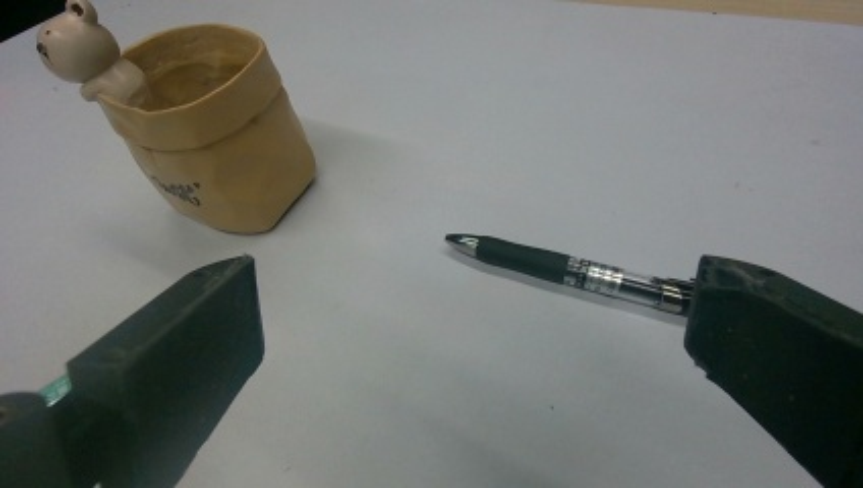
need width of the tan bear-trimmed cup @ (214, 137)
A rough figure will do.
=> 7 cm
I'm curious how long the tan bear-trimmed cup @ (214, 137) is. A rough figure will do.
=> 10 cm
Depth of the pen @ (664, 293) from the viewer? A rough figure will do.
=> 16 cm
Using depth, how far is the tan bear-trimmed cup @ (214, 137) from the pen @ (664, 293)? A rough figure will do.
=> 19 cm
